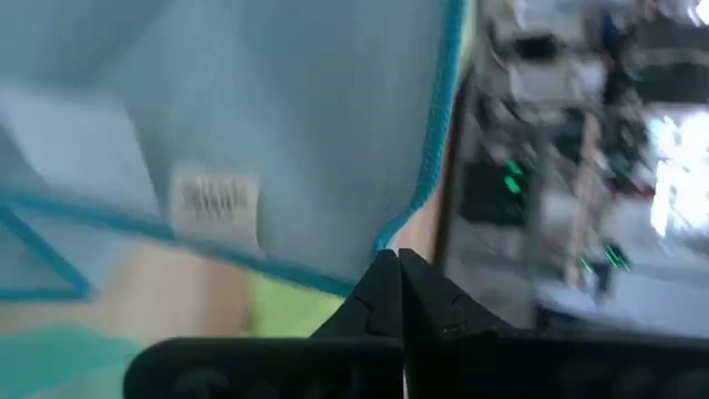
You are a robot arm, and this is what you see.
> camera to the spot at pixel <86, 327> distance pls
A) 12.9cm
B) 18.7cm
B) 18.7cm
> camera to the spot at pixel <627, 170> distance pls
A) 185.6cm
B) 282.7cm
B) 282.7cm
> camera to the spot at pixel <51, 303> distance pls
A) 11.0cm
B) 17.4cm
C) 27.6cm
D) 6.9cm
B) 17.4cm
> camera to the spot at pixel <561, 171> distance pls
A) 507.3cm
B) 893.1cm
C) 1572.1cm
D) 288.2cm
D) 288.2cm
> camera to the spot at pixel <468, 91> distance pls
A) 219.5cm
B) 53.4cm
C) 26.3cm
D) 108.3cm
B) 53.4cm
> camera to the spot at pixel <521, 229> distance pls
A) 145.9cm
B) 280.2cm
B) 280.2cm
